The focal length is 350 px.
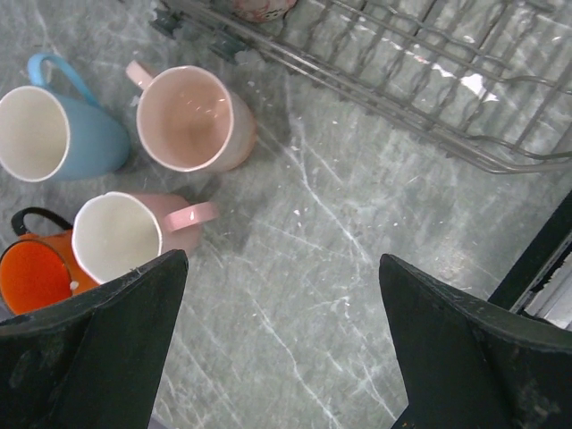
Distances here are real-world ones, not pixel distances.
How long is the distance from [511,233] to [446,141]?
0.11 metres

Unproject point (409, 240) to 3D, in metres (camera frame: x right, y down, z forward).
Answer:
(0.127, 0.024, 0.357)

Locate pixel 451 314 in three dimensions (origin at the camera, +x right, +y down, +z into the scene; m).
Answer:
(0.042, 0.024, 0.087)

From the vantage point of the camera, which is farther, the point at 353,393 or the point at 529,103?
the point at 353,393

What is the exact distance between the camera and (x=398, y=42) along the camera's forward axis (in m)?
0.34

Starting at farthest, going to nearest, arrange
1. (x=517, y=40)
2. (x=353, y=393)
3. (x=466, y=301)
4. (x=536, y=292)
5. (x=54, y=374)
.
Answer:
(x=353, y=393)
(x=536, y=292)
(x=517, y=40)
(x=466, y=301)
(x=54, y=374)

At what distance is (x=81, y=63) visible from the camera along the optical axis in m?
0.40

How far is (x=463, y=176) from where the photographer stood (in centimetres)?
34.1

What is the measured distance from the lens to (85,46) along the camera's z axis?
399mm

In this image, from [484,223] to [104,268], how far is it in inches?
14.18

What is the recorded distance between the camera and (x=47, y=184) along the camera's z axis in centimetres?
42.6

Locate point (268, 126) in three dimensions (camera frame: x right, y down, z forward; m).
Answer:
(-0.017, -0.096, 0.371)

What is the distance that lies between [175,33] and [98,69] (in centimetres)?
10.2

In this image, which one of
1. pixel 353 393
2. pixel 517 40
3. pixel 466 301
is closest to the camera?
pixel 466 301

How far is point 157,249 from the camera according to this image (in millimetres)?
396

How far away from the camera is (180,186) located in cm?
39.6

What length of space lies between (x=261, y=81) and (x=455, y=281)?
288 millimetres

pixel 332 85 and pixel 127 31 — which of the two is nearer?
pixel 332 85

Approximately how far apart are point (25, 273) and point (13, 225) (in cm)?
5.4

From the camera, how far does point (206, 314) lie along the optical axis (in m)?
0.41

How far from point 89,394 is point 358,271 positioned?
31.6cm

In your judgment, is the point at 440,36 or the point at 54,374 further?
the point at 440,36

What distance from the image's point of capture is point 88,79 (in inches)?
15.84
